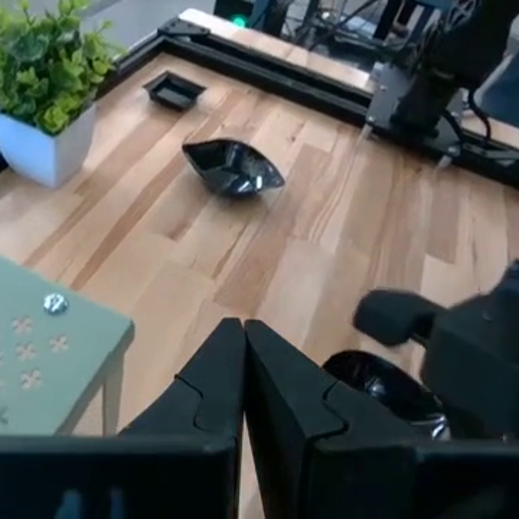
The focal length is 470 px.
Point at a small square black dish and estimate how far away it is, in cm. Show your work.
Location: (172, 91)
Edge pixels: (150, 81), (196, 102)
Size in pixels = √((196 − 150)² + (102 − 81)²) = 51 px
Real size ≈ 6.4 cm
Distance from the camera = focal length × real size / size in pixels = 470 × 6.4 / 51 = 59.0 cm
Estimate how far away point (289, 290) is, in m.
0.413
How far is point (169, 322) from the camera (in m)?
0.368
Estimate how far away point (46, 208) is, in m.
0.425
